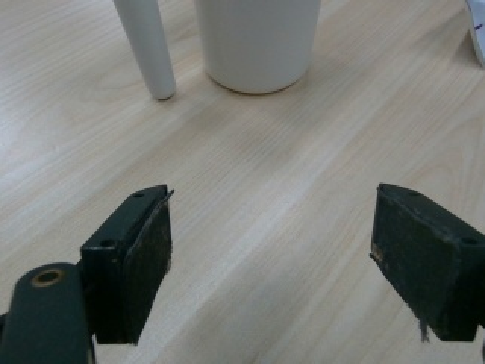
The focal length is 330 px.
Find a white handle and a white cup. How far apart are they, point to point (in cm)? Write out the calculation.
White handle: pixel (153, 59), depth ≈ 18.0 cm
White cup: pixel (256, 32), depth ≈ 17.2 cm
Difference across the image ≈ 5.7 cm
Depth difference = 18.0 - 17.2 = 0.8 cm
Straight-line distance = sqrt(difference across the image^2 + depth difference^2) = sqrt(5.7^2 + 0.8^2) = 5.8 cm
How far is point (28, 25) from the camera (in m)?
0.264
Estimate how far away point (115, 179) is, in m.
0.172
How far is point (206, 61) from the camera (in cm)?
20.7
